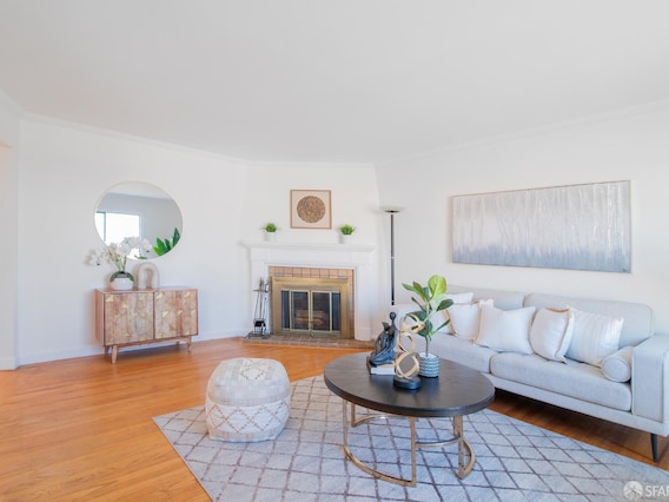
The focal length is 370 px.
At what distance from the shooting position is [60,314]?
4017mm

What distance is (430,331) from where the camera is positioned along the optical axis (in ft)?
7.48

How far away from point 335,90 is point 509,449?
9.19 feet

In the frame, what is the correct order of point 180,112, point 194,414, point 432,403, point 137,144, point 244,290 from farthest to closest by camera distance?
point 244,290, point 137,144, point 180,112, point 194,414, point 432,403

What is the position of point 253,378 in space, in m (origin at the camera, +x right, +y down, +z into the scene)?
(-0.53, 0.84, 2.45)

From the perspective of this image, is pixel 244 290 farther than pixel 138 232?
Yes

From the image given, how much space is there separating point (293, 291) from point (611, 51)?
414 centimetres

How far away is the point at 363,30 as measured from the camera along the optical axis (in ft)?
6.99

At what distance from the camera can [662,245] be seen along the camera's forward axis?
2.97 m

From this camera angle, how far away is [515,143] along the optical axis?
3.84 metres

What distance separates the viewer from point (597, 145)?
130 inches

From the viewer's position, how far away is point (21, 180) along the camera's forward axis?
149 inches

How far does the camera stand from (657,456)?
7.68 ft

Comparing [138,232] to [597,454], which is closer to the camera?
[597,454]

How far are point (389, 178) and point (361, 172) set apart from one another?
42cm

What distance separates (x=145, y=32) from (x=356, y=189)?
341 cm

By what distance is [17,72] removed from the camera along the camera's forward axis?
8.97 ft

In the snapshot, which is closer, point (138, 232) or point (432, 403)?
point (432, 403)

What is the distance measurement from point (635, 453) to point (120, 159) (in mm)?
5337

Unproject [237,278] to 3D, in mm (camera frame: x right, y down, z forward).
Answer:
(-1388, 393, 5293)

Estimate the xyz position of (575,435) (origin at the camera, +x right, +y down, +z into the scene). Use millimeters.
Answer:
(1669, 1280, 2641)

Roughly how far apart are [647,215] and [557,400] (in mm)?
1654

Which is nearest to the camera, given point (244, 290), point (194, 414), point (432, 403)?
point (432, 403)
